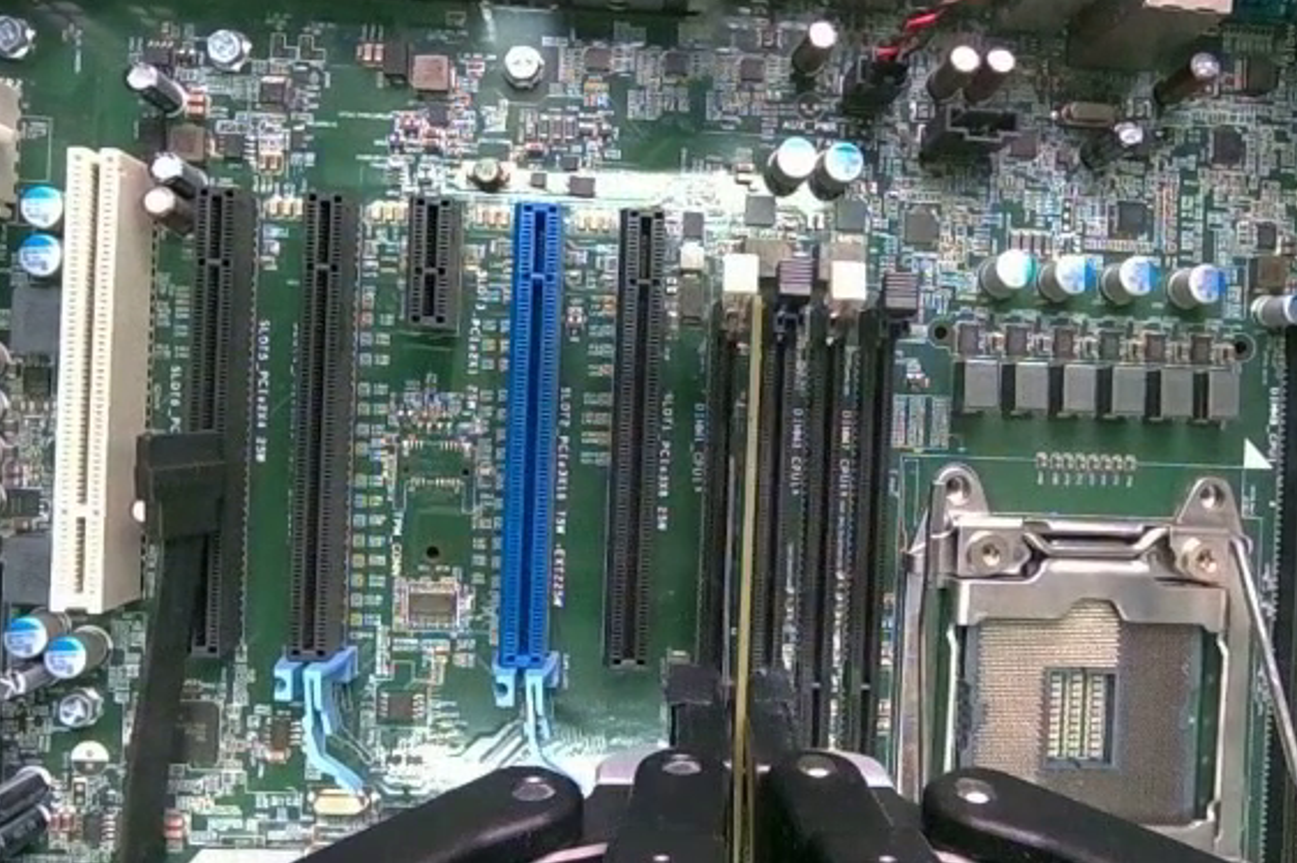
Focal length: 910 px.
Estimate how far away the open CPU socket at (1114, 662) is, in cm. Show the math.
Physical size ≈ 7.6 cm
Edge pixels: (901, 651), (1249, 670)
Apparent size = √((1249 - 901)² + (670 - 651)²) = 349 px
Distance from the camera = focal length × physical size / apparent size = 910 × 7.6 / 349 = 19.8 cm
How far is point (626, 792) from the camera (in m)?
0.11
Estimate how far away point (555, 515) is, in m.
0.18
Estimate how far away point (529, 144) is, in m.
0.18
